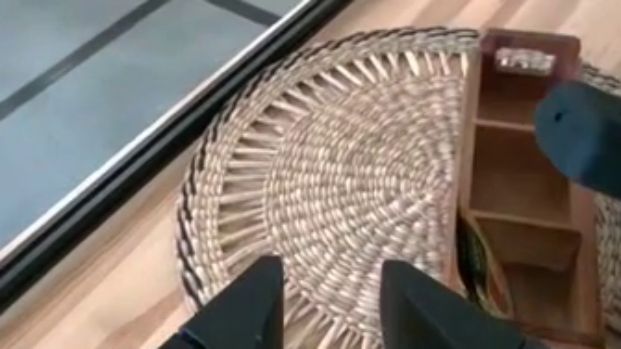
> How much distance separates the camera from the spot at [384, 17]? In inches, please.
~22.8 in
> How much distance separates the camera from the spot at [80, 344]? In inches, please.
~14.6 in
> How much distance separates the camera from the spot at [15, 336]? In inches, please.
~14.8 in
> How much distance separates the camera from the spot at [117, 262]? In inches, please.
~16.2 in
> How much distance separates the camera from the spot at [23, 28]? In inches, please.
~86.6 in
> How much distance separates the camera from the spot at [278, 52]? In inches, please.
~21.3 in
